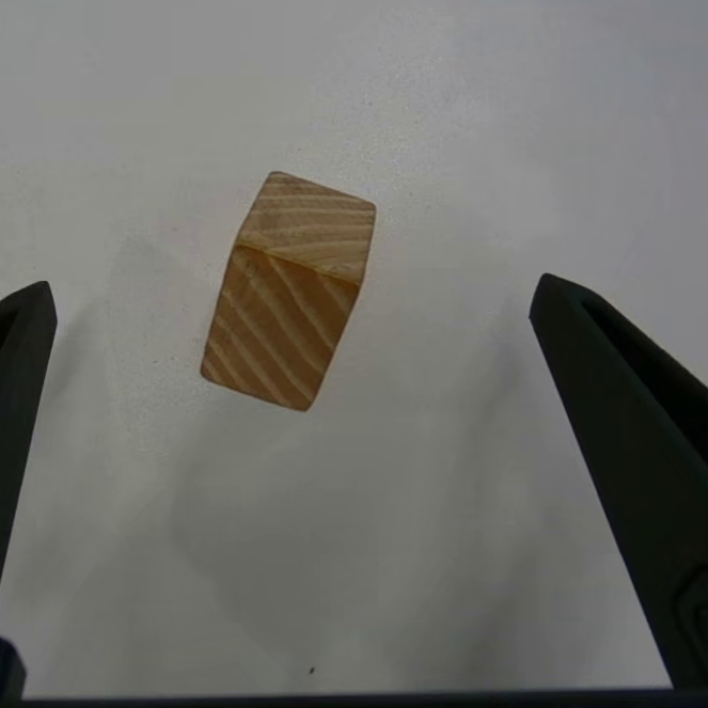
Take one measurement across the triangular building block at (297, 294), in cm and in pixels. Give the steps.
Actual size ≈ 2.5 cm
Edge pixels: (226, 270), (351, 313)
Apparent size = √((351 − 226)² + (313 − 270)²) = 132 px
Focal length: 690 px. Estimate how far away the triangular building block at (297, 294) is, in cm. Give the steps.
Depth = focal length × actual size ÷ apparent size = 690 × 2.5 ÷ 132 = 13.1 cm
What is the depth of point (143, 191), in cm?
15.5
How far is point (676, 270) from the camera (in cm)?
15.3
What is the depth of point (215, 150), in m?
0.157
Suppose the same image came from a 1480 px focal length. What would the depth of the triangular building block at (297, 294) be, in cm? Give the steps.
Depth = focal length × actual size ÷ apparent size = 1480 × 2.5 ÷ 132 = 28.0 cm
